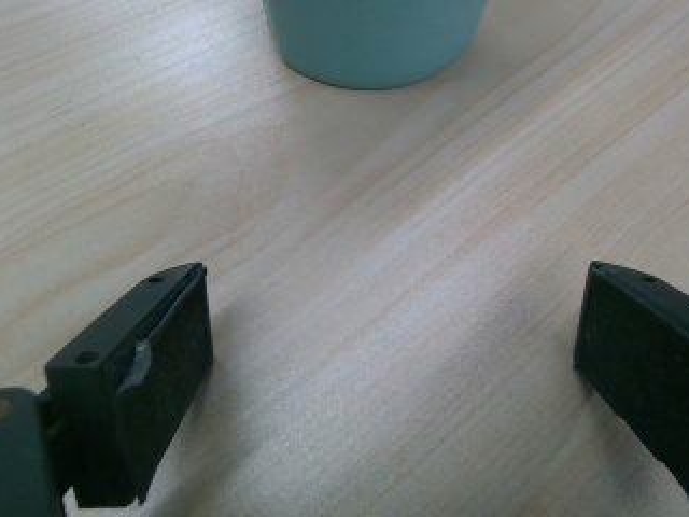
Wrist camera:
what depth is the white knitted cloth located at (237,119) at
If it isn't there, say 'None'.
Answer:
None
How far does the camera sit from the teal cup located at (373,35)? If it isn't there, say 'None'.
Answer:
around 12.4 cm
